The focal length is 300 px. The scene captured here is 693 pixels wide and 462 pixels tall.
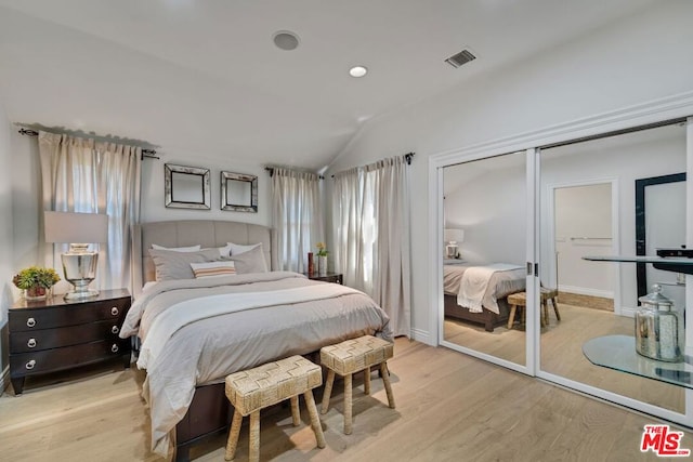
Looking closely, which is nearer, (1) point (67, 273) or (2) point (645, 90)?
(2) point (645, 90)

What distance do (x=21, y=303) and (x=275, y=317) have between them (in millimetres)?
2247

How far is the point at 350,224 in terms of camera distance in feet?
14.2

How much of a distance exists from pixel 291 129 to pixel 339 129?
0.65m

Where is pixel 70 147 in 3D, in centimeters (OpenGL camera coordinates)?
(-268, 81, -295)

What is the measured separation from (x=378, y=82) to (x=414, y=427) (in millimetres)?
2949

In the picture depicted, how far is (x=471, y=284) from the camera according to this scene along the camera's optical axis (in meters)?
3.29

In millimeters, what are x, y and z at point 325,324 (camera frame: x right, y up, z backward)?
(-155, -686, -2229)

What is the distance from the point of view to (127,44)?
2.34 metres

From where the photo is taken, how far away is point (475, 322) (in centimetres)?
331

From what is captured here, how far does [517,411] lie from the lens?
2131 millimetres

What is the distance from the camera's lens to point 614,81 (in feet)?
7.11

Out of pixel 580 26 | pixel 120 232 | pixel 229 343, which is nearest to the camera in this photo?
pixel 229 343

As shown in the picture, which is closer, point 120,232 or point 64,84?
point 64,84

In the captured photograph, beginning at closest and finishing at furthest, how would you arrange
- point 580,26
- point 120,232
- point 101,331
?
1. point 580,26
2. point 101,331
3. point 120,232

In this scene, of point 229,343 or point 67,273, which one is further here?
point 67,273

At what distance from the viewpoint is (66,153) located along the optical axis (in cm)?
294

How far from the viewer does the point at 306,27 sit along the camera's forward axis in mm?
2184

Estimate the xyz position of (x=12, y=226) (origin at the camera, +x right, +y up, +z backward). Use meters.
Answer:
(-2.99, 0.04, -2.71)

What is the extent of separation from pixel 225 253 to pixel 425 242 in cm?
233

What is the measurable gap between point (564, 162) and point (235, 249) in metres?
3.51

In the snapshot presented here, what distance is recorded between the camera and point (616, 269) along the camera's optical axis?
2285mm

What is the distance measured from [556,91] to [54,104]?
14.1 feet
